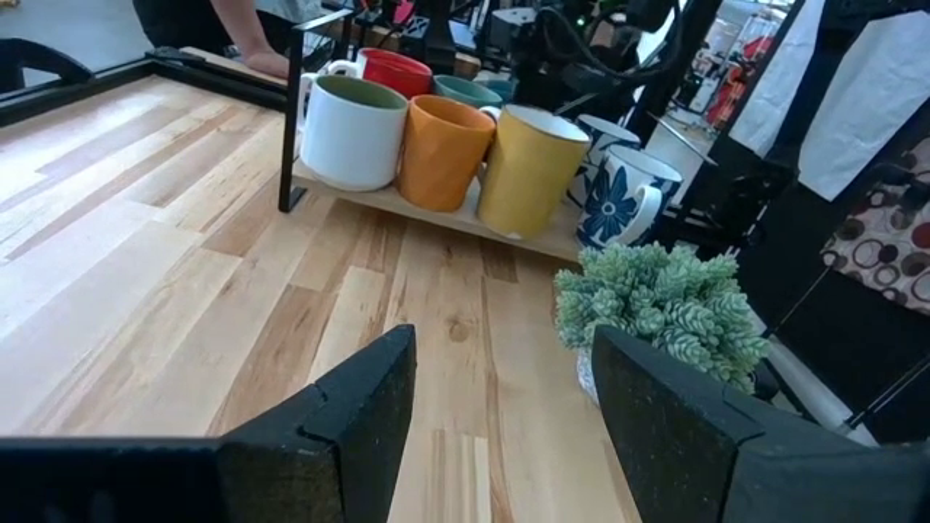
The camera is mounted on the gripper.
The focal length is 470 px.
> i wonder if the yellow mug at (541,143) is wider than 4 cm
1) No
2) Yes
2) Yes
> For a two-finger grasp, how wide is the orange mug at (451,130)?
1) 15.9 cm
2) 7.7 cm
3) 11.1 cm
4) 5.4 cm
2) 7.7 cm
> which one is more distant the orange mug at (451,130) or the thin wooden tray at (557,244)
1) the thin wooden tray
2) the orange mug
1) the thin wooden tray
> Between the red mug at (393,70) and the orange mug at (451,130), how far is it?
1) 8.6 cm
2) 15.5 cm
2) 15.5 cm
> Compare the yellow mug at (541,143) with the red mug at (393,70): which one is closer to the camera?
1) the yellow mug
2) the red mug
1) the yellow mug
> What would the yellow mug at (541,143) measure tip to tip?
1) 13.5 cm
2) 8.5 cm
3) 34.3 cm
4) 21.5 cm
1) 13.5 cm
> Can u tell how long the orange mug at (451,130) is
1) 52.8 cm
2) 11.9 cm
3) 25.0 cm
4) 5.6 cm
2) 11.9 cm
